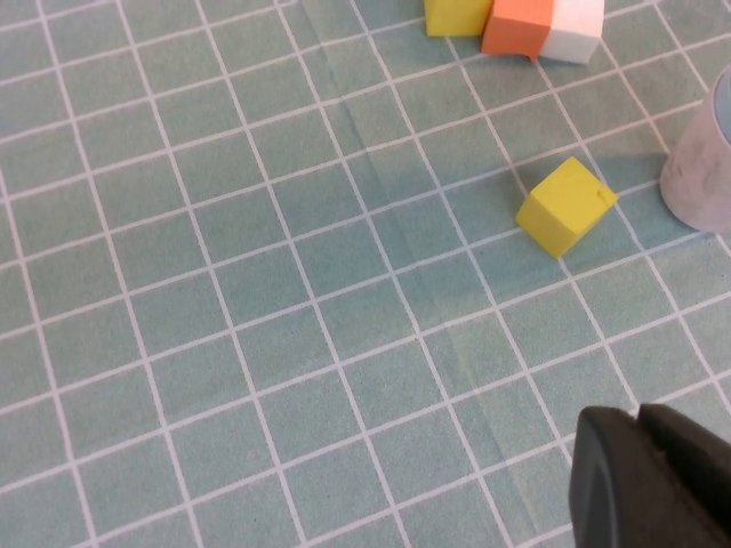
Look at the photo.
The yellow block at (569,202): how wide? [centimeters] Tell me briefly. Looks like 5 centimeters.
How far does the camera sit from the yellow block at (569,202)? [centimeters] Tell me briefly. That's 38 centimeters.
